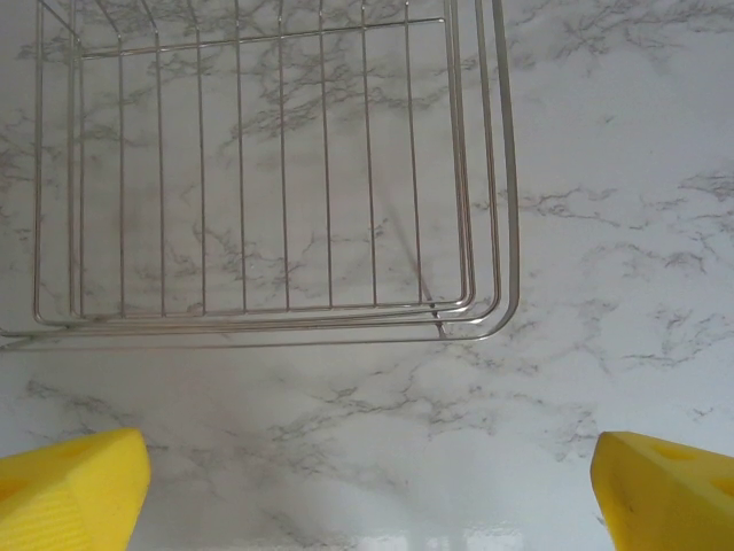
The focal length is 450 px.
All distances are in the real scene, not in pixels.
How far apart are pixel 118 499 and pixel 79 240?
330 millimetres

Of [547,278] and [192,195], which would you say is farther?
[192,195]

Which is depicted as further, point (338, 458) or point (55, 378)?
point (55, 378)

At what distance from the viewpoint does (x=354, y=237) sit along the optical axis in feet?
1.08

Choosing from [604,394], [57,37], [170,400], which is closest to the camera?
[604,394]

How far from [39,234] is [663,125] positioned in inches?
18.75

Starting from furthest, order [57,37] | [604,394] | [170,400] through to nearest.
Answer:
[57,37], [170,400], [604,394]

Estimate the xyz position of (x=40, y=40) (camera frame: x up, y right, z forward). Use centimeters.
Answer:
(19.6, -26.8, 36.8)

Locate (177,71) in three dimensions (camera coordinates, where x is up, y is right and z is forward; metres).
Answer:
(0.164, -0.150, 0.354)

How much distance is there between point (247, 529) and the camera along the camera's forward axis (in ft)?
1.06

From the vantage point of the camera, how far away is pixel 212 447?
1.086 ft

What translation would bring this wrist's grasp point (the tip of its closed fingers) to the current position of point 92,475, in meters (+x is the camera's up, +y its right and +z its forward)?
(0.002, -0.048, -0.016)

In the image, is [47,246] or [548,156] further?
[47,246]

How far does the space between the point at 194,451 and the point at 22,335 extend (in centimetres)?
16.8

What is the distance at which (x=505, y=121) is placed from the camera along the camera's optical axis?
32.4cm

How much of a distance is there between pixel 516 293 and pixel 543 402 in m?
0.08

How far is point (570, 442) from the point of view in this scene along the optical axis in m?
0.30

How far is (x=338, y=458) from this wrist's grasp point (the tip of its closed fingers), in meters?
0.25

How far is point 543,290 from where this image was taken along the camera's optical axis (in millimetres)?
314

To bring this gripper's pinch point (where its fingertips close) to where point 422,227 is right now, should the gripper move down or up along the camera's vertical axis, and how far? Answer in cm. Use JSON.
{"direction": "up", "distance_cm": 7.3}

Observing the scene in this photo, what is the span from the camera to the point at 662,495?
0.07 metres

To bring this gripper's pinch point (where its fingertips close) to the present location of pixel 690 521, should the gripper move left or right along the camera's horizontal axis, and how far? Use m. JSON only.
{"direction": "right", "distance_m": 0.048}

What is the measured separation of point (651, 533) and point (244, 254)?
303mm

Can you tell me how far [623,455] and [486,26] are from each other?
1.088ft

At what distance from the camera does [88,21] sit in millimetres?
365

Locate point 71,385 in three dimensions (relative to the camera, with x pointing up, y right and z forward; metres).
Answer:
(-0.082, -0.228, 0.346)

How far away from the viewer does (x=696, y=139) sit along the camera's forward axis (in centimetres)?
30.9
